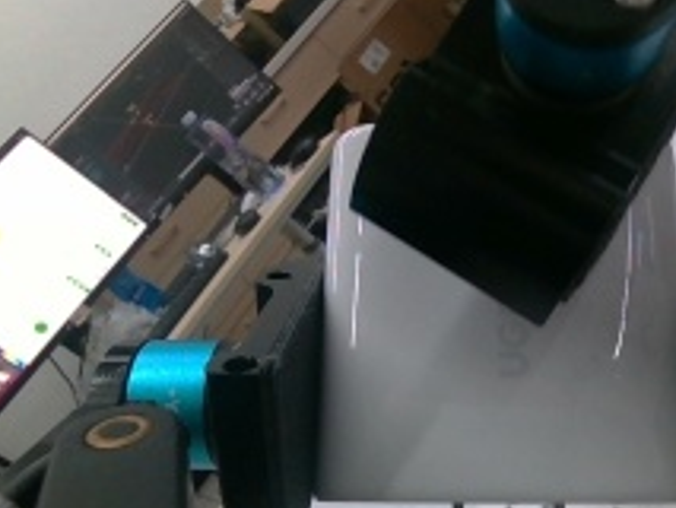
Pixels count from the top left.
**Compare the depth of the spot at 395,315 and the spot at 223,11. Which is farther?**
Comparing how far the spot at 395,315 and the spot at 223,11 are from the camera, the farther is the spot at 223,11.

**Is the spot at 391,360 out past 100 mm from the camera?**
no

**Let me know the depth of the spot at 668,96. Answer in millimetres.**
The spot at 668,96 lies at roughly 84 mm from the camera.

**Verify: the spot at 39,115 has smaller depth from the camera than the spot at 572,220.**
no

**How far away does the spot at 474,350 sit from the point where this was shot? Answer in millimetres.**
The depth at the spot at 474,350 is 84 mm.

